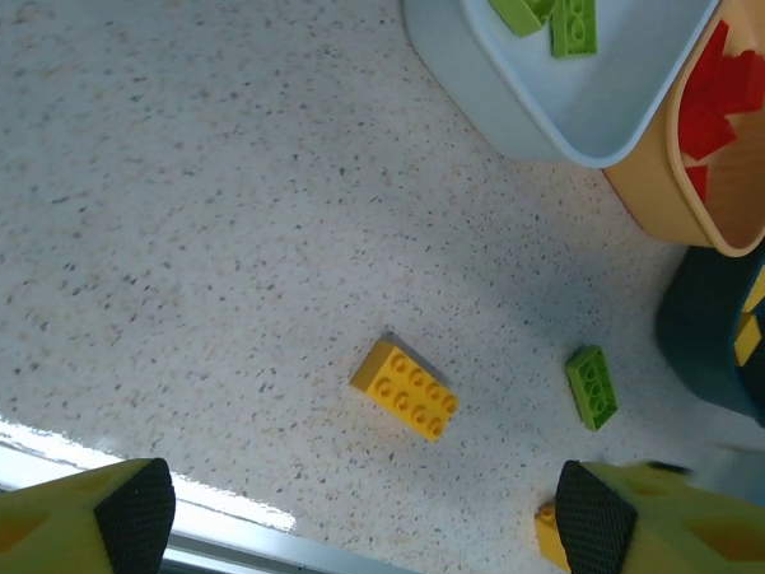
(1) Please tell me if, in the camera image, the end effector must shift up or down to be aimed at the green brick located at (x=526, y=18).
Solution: Up
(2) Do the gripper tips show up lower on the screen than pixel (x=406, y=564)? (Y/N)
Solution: N
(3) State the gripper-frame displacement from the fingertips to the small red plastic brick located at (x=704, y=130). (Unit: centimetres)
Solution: Right by 26.4 centimeters, then up by 2.0 centimeters, then forward by 34.1 centimeters
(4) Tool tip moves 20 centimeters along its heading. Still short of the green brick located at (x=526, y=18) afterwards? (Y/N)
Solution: Y
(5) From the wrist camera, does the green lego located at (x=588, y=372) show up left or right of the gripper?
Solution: Right
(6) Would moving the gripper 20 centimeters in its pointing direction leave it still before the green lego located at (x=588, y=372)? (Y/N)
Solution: Y
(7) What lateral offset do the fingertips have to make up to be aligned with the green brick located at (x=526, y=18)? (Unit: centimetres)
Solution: Right by 9.4 centimeters
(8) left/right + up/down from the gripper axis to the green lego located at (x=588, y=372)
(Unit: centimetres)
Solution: Right by 17.5 centimeters, then down by 14.9 centimeters
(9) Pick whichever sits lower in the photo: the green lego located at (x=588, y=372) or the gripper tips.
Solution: The gripper tips
